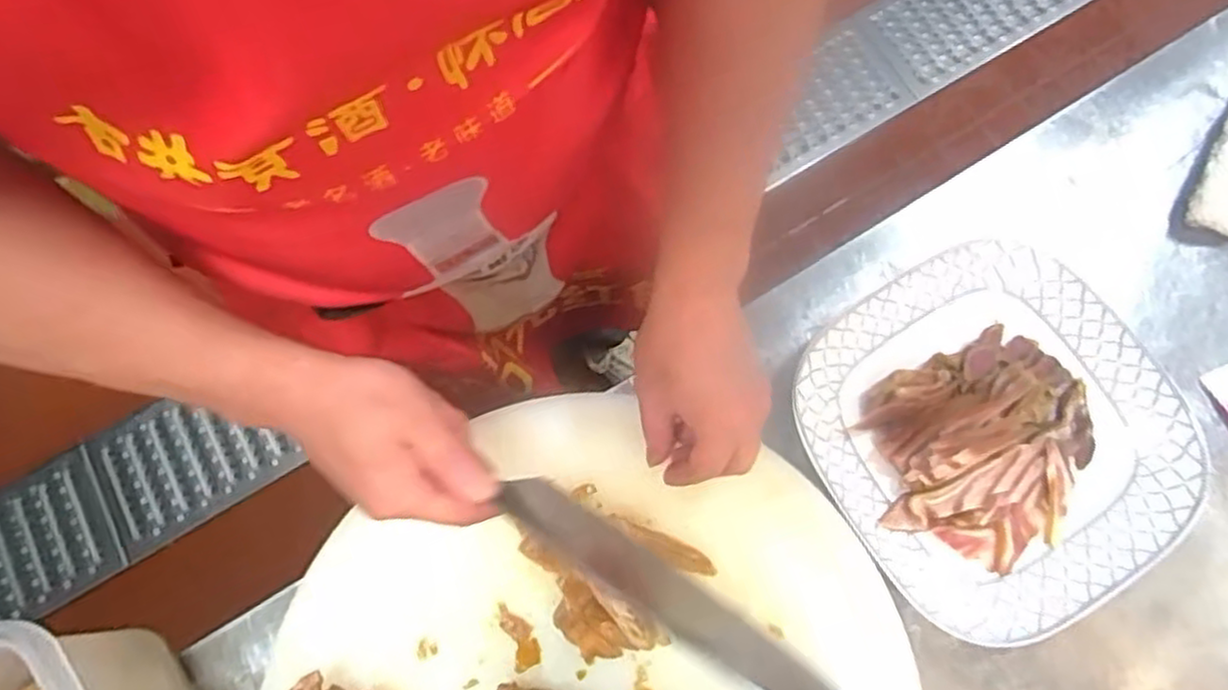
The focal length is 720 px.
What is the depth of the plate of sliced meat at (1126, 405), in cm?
52.8
